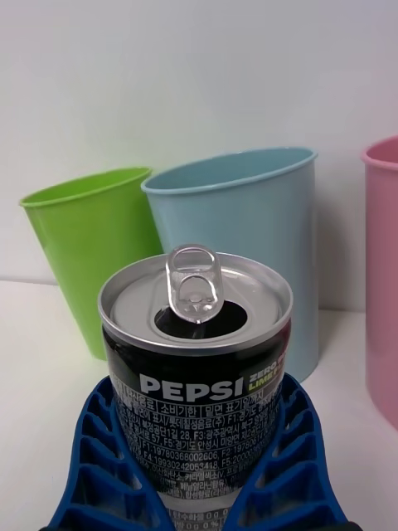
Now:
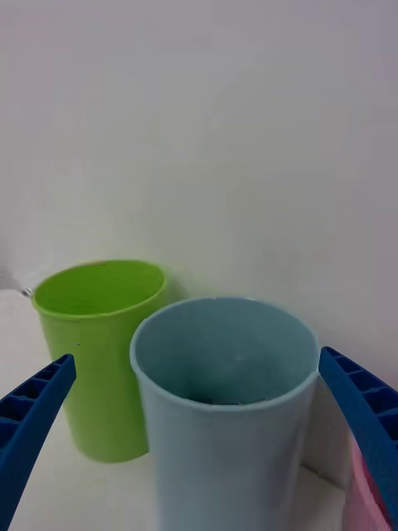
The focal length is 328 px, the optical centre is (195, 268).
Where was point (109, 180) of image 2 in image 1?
[62, 97]
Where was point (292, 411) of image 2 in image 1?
[303, 180]
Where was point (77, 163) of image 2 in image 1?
[22, 92]
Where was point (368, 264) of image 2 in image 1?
[328, 75]
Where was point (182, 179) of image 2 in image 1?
[140, 63]
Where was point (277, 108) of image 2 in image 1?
out of view
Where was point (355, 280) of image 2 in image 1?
[320, 97]
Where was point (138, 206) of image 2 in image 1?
[99, 112]
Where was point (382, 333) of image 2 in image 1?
[353, 138]
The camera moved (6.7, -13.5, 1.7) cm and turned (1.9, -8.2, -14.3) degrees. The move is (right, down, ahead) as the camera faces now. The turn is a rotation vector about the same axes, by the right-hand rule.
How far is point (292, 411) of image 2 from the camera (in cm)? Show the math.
Match in image 1: (303, 180)
Lens distortion: small
Corrected for the turn = (303, 180) rotated by (-1.9, 8.2, 14.3) degrees = (375, 223)
Parallax in y = 223 - 411 = -188 px
Pixels from centre = 223 - 268 = -45 px
Depth = (focal length * move down - pixels from centre * move ahead) / parallax = (328 * (-13.5) - (-45) * 1.7) / (-188) = (-4428 - (-76.5)) / (-188) = -4351.5 / (-188) = 23.1 cm
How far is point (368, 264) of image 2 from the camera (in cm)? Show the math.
Match in image 1: (328, 75)
Lens distortion: small
Corrected for the turn = (328, 75) rotated by (-1.9, 8.2, 14.3) degrees = (430, 121)
Parallax in y = 121 - 264 = -143 px
Pixels from centre = 121 - 268 = -147 px
Depth = (focal length * move down - pixels from centre * move ahead) / parallax = (328 * (-13.5) - (-147) * 1.7) / (-143) = (-4428 - (-249.9)) / (-143) = -4178.1 / (-143) = 29.2 cm
